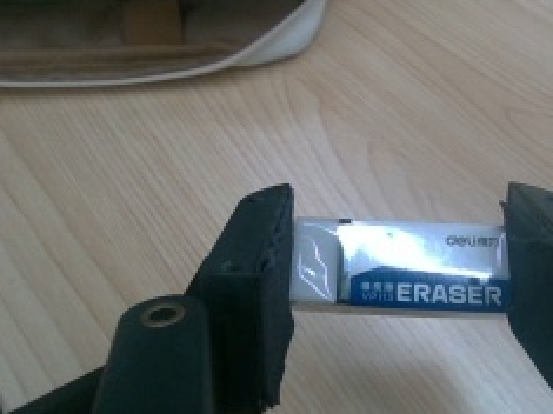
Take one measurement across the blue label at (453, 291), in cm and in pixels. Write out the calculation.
True size: about 2.6 cm
Endpoints: (352, 286), (509, 294)
Size in pixels = sqrt((509 - 352)^2 + (294 - 286)^2) = 157 px
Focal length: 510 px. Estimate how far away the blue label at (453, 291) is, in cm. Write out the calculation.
Distance from the camera = focal length * true size / size in pixels = 510 * 2.6 / 157 = 8.4 cm
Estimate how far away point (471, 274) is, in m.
0.084
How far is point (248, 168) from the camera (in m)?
0.194
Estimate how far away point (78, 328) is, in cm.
16.7
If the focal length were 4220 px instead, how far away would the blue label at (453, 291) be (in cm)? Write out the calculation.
Distance from the camera = focal length * true size / size in pixels = 4220 * 2.6 / 157 = 69.9 cm
